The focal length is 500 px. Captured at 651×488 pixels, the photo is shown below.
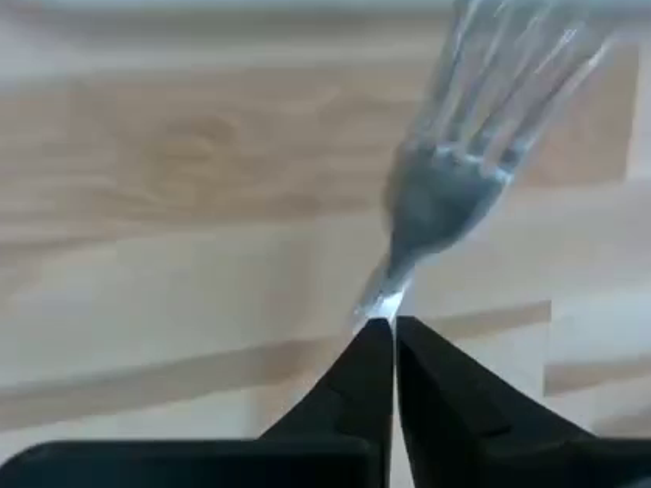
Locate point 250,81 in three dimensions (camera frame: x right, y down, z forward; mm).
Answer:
(-20, -44, 137)

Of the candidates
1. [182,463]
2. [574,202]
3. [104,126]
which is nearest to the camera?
[182,463]

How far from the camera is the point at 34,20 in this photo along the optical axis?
124 mm

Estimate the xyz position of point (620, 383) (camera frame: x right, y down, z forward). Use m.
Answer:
(0.123, 0.058, 0.202)

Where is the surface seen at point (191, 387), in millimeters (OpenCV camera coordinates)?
(-43, 47, 164)

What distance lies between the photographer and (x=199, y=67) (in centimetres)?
13.4

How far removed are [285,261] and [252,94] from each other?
0.050 meters

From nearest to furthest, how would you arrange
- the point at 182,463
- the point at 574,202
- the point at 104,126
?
the point at 182,463
the point at 104,126
the point at 574,202

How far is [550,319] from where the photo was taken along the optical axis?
18.4cm

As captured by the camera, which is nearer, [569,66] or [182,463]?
[182,463]

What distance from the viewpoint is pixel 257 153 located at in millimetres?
144

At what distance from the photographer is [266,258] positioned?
155 mm

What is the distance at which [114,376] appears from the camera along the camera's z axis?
0.518 feet

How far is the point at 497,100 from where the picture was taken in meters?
0.153

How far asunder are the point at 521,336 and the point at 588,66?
0.096m

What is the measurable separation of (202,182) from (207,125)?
0.053ft

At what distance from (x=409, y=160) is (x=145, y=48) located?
0.079 meters

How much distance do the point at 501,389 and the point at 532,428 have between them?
0.038 feet

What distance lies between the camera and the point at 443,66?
14.6cm

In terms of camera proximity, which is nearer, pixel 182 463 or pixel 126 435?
pixel 182 463

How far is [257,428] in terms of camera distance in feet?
0.572

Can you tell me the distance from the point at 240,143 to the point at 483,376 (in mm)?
96
